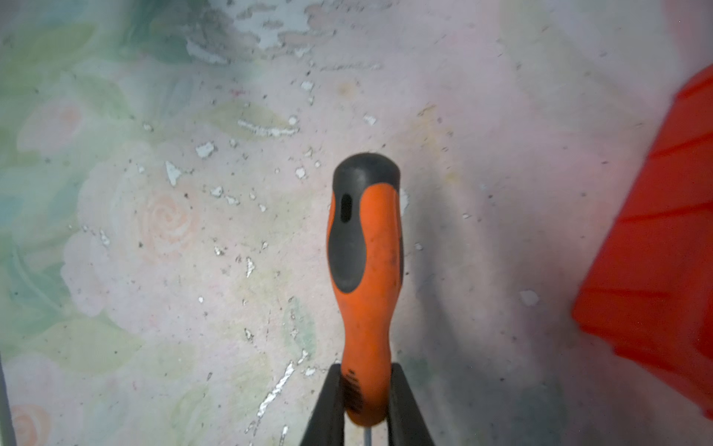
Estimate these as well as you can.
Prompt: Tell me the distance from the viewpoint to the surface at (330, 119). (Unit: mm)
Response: 168 mm

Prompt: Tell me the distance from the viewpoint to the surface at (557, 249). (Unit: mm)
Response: 159 mm

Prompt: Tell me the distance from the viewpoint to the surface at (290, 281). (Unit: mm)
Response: 152 mm

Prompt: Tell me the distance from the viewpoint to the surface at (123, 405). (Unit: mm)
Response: 142 mm

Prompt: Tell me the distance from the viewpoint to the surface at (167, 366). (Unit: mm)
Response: 145 mm

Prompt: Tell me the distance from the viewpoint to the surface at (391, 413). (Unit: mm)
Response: 72 mm

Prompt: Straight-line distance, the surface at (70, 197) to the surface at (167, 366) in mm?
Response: 118 mm

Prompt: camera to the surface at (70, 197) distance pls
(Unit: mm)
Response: 158 mm

